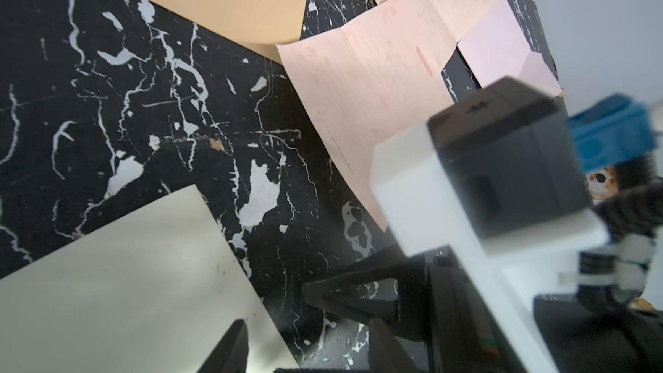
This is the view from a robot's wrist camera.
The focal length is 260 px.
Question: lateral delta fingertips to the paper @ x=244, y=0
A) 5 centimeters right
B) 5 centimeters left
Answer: B)

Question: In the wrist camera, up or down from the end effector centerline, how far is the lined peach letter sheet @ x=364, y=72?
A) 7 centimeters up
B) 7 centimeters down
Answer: A)

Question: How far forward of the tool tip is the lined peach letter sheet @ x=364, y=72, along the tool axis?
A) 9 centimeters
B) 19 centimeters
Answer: B)

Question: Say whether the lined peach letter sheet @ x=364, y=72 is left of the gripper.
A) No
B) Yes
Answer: A)

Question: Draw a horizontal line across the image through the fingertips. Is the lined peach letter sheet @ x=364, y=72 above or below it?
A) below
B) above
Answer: B)

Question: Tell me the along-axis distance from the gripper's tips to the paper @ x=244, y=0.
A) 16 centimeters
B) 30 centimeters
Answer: A)

